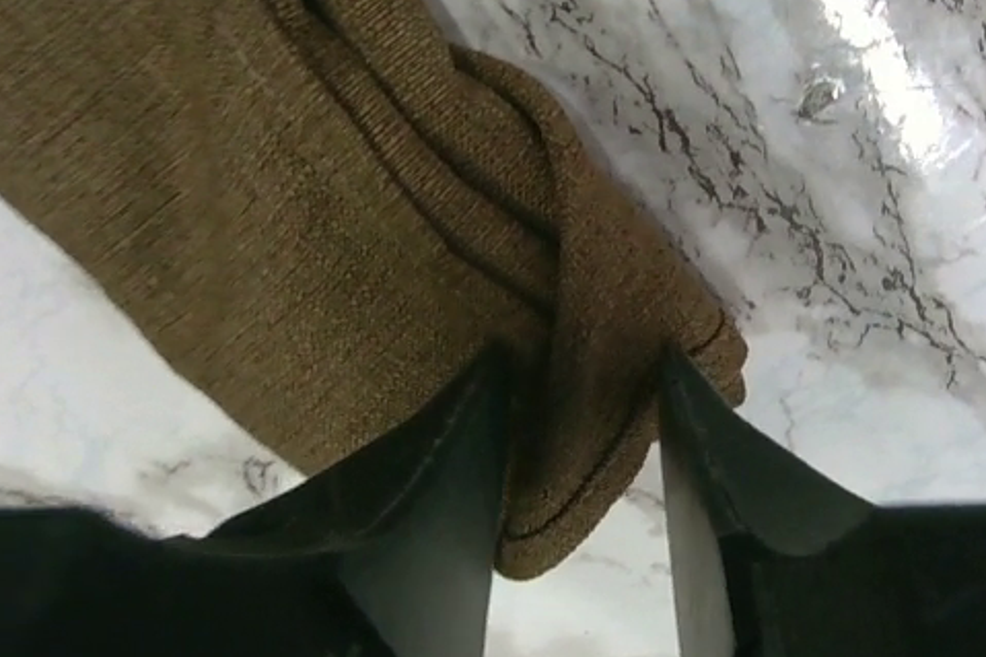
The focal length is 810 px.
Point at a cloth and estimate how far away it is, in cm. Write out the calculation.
Pixel: (328, 200)
Endpoints: (130, 315), (460, 49)
Apparent size = √((460 - 130)² + (315 - 49)²) = 424 px
Physical size ≈ 7.5 cm
Distance from the camera = focal length · physical size / apparent size = 810 · 7.5 / 424 = 14.3 cm
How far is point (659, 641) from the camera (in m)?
0.219
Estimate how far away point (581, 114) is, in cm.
14.2
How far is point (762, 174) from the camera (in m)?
0.147
